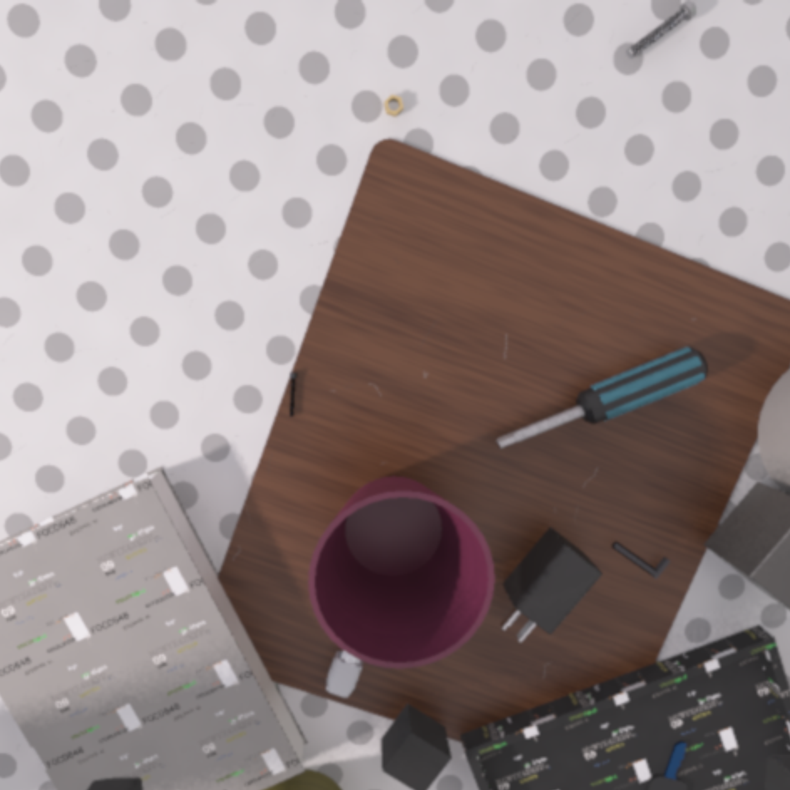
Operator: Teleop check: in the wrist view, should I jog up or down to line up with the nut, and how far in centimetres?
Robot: 16.1 cm up relative to the gripper axis.
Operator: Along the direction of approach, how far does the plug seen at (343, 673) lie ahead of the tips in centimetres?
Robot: 27.9 cm in the pointing direction.
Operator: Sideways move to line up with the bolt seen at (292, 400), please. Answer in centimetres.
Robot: Just about 6.0 cm left.
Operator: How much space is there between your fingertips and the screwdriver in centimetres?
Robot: Around 31.3 cm, I'd say.
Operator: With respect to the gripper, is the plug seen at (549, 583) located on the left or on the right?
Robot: For the plug seen at (549, 583), it's right.
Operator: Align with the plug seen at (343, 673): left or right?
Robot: It's left for the plug seen at (343, 673).
